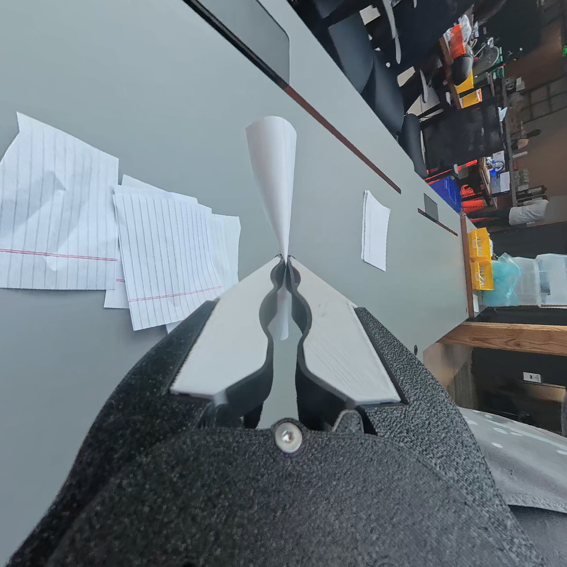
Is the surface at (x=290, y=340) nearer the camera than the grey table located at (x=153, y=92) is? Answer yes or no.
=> No
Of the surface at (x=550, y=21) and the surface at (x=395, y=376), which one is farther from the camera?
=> surface at (x=550, y=21)
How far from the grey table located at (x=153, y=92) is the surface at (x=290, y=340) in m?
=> 0.355
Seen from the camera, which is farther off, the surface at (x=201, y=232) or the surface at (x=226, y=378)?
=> surface at (x=201, y=232)
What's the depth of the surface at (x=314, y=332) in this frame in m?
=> 0.084
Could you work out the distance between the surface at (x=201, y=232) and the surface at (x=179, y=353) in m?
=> 0.230
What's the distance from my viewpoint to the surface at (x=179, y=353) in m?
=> 0.075
